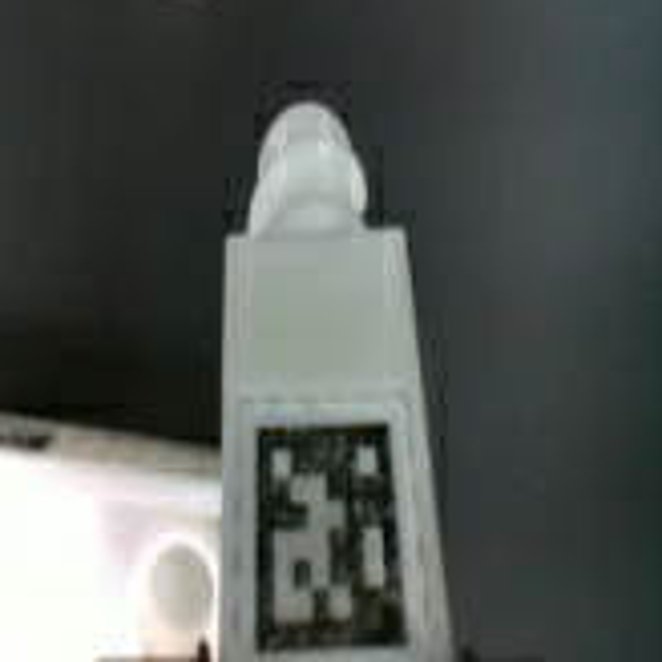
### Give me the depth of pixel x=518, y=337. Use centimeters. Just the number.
24.3

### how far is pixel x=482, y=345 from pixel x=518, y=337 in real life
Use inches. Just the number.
0.6

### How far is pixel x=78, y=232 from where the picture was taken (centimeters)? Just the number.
21.8

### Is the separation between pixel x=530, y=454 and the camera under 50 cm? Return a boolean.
True

